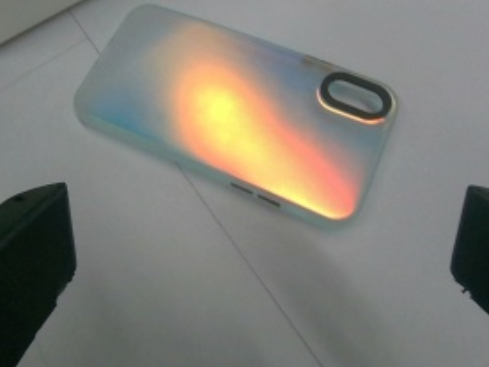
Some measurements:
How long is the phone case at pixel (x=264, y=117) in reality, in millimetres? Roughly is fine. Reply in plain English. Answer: The true length of the phone case at pixel (x=264, y=117), not its pixel size, is 147 mm.
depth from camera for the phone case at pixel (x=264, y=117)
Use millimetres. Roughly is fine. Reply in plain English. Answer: In camera coordinates, the phone case at pixel (x=264, y=117) has a depth of 181 mm.
